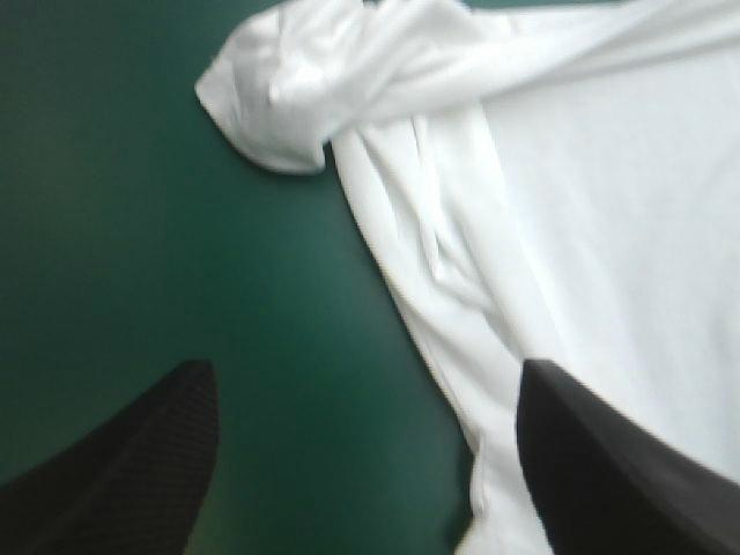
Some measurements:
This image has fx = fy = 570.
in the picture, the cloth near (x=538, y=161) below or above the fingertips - above
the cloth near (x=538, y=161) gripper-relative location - 97 mm to the right; 4 mm up; 216 mm forward
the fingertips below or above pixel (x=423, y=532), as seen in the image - above
